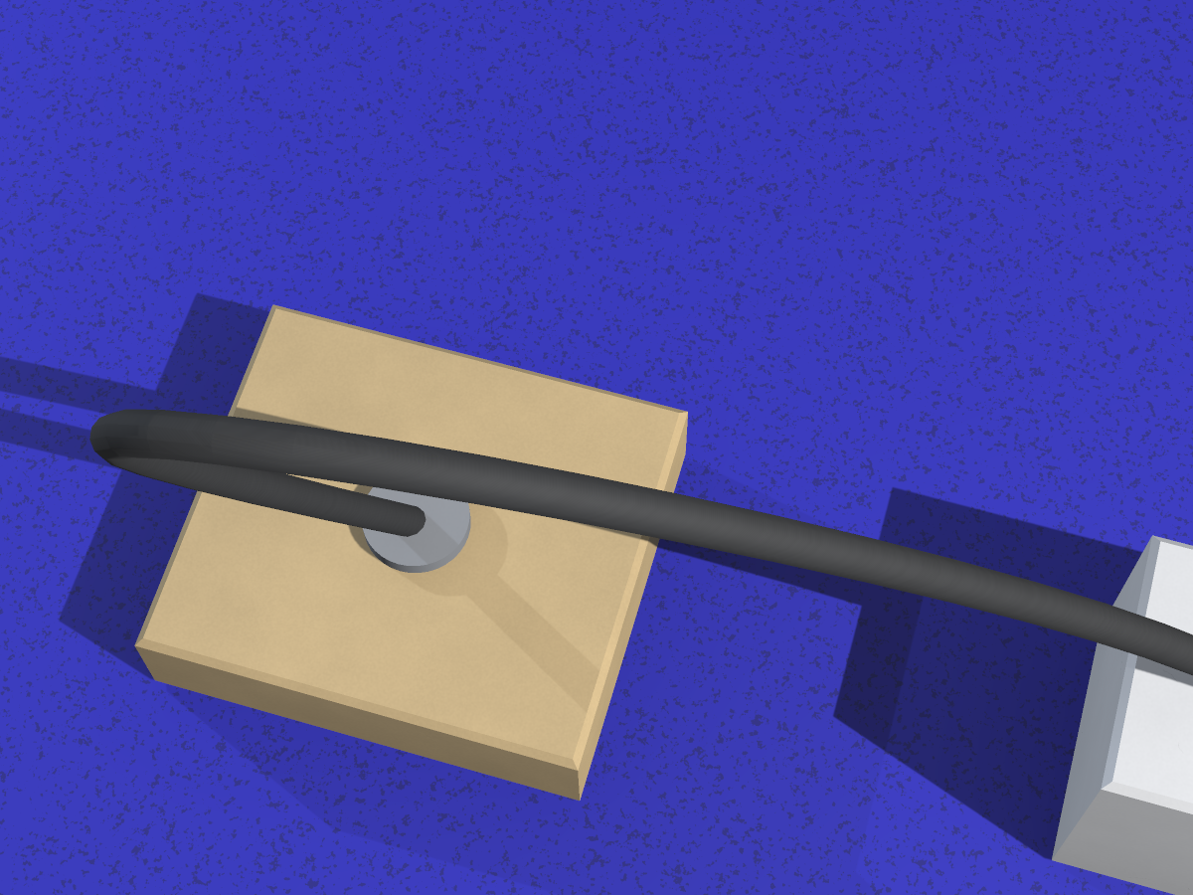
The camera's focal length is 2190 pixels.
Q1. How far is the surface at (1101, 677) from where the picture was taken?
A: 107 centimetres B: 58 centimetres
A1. B: 58 centimetres

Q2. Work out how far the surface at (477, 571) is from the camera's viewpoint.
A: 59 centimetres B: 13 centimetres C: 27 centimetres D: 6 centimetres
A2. A: 59 centimetres

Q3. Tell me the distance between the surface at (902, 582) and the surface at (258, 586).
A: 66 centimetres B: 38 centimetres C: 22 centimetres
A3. C: 22 centimetres

